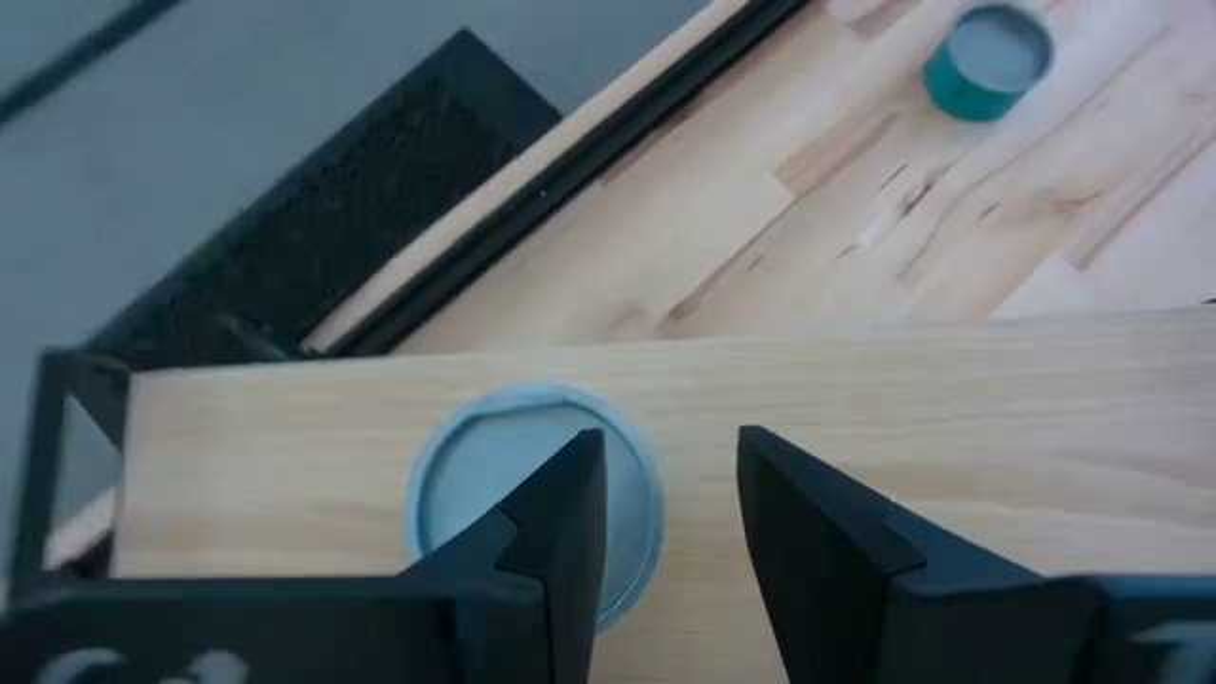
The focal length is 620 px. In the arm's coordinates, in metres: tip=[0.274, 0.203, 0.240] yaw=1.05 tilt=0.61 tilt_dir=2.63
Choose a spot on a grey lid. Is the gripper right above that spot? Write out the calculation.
Grey lid: at (508, 430)
Spot straight below the gripper: (656, 472)
Gap right in the picture ≈ -0.037 m
Gap up in the picture ≈ 0.011 m
Picture right, in the arm's axes = (cos(yaw), sin(yaw)) = (cos(1.05), sin(1.05)) = (0.498, 0.867)
Picture up, in the arm's axes = (-sin(yaw), cos(yaw)) = (-0.867, 0.498)
Move = gap right · picture right + gap up · picture up = -0.037 · (0.498, 0.867) + 0.011 · (-0.867, 0.498) = (-0.028, -0.027) m
Target = tip + move = (0.274, 0.203) + (-0.028, -0.027) = (0.246, 0.176) m
Length of the move = √((-0.028)² + (-0.027)²) = 0.039 m
Lined up (within 0.02 m)? 0.039 ≥ 0.02, so no
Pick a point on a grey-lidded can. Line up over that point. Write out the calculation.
Grey-lidded can: at (990, 63)
Spot straight below the gripper: (656, 472)
Gap right in the picture ≈ 0.221 m
Gap up in the picture ≈ 0.259 m
Picture right, in the arm's axes = (cos(yaw), sin(yaw)) = (cos(1.05), sin(1.05)) = (0.498, 0.867)
Picture up, in the arm's axes = (-sin(yaw), cos(yaw)) = (-0.867, 0.498)
Move = gap right · picture right + gap up · picture up = 0.221 · (0.498, 0.867) + 0.259 · (-0.867, 0.498) = (-0.114, 0.321) m
Target = tip + move = (0.274, 0.203) + (-0.114, 0.321) = (0.160, 0.524) m
Length of the move = √((-0.114)² + 0.321²) = 0.341 m
Lined up before the move (within 0.02 m)? 0.341 ≥ 0.02, so no
